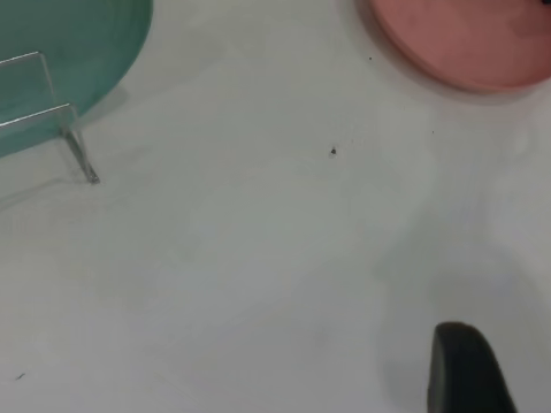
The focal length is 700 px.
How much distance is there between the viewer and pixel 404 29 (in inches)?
23.45

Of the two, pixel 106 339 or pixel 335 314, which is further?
pixel 335 314

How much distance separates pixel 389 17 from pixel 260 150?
0.572ft

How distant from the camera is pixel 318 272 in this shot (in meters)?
0.49

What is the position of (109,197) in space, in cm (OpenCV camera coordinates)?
(-11.0, -0.6, 47.3)

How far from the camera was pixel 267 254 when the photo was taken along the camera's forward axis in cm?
48.5

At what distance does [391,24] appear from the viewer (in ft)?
1.93

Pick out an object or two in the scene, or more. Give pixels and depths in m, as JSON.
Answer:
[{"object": "pink plate", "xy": [463, 10], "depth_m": 0.623}]

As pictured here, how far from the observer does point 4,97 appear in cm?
45.1

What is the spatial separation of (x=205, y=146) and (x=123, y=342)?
15.0cm

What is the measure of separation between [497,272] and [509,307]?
0.03m

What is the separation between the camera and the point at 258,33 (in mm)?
558

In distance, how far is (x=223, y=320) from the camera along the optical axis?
45.9 centimetres

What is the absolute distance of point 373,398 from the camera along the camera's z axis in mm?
463

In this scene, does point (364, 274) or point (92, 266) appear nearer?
point (92, 266)

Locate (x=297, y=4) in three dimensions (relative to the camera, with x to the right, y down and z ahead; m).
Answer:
(0.018, -0.166, 0.580)

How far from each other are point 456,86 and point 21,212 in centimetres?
35.6

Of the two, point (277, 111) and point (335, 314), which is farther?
point (277, 111)
